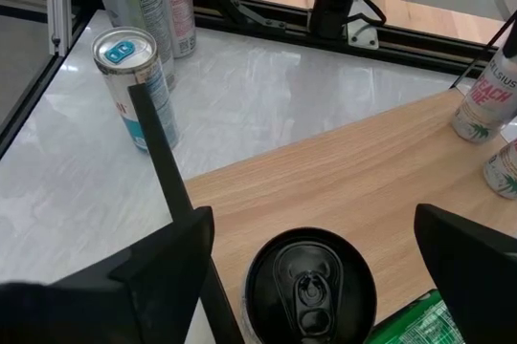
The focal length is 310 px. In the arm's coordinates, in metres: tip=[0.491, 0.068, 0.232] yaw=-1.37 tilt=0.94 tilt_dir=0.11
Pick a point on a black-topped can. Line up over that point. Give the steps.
Black-topped can: pixel (308, 281)
Going straight down, the gripper lands at: (299, 251)
Offset right in the image ≈ 0.004 m
Offset up in the image ≈ -0.012 m
Image right, in the arm's axes = (cos(yaw), sin(yaw)) = (cos(-1.37), sin(-1.37)) = (0.199, -0.980)
Image up, in the arm's axes = (-sin(yaw), cos(yaw)) = (0.980, 0.199)
Move = offset right × image right + offset up × image up = 0.004 × (0.199, -0.980) + (-0.012) × (0.980, 0.199) = (-0.011, -0.006) m
New position = tip + move = (0.491, 0.068) + (-0.011, -0.006) = (0.480, 0.062) m
Distance to move = √((-0.011)² + (-0.006)²) = 0.013 m
Lined up before moving (within 0.02 m)? 0.013 < 0.02, so yes
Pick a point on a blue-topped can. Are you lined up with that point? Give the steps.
Blue-topped can: pixel (124, 69)
Going straight down, the gripper lands at: (299, 251)
Offset right in the image ≈ -0.132 m
Offset up in the image ≈ 0.164 m
Image right, in the arm's axes = (cos(yaw), sin(yaw)) = (cos(-1.37), sin(-1.37)) = (0.199, -0.980)
Image up, in the arm's axes = (-sin(yaw), cos(yaw)) = (0.980, 0.199)
Move = offset right × image right + offset up × image up = -0.132 × (0.199, -0.980) + 0.164 × (0.980, 0.199) = (0.134, 0.162) m
New position = tip + move = (0.491, 0.068) + (0.134, 0.162) = (0.625, 0.230) m
Distance to move = √(0.134² + 0.162²) = 0.210 m
Lined up (within 0.02 m)? 0.210 ≥ 0.02, so no
